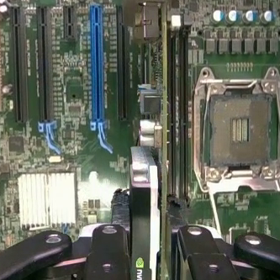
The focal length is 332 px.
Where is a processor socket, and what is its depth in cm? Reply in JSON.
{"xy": [240, 125], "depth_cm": 27.2}
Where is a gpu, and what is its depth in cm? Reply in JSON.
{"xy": [146, 192], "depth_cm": 12.8}
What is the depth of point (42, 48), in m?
0.261
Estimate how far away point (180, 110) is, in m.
0.269
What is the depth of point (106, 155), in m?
0.270
